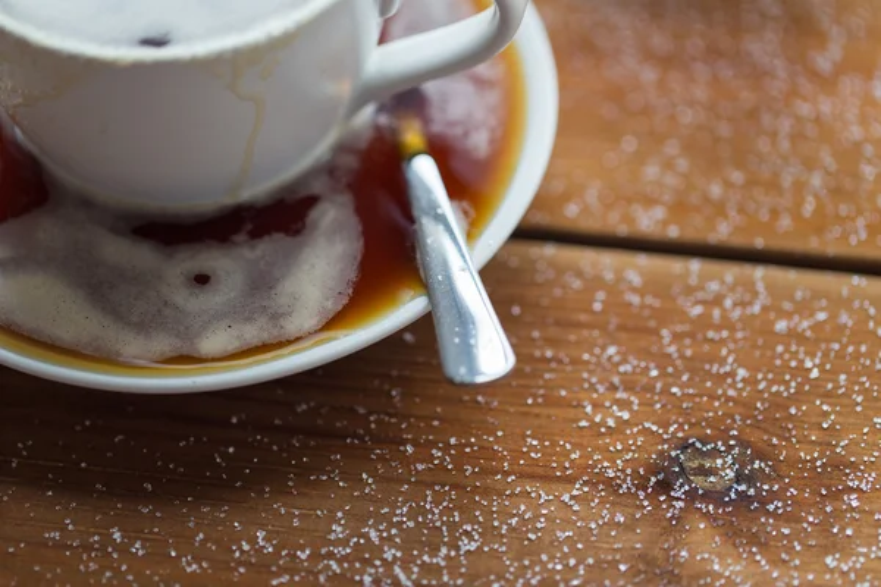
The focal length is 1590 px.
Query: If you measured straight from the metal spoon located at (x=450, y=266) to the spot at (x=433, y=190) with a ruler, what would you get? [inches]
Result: Straight line: 1.2 inches.
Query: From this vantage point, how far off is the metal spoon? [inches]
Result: Close to 16.2 inches.
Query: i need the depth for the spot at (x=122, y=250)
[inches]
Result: About 16.7 inches.
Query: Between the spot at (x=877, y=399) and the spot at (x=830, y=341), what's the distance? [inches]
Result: Estimated: 0.9 inches.
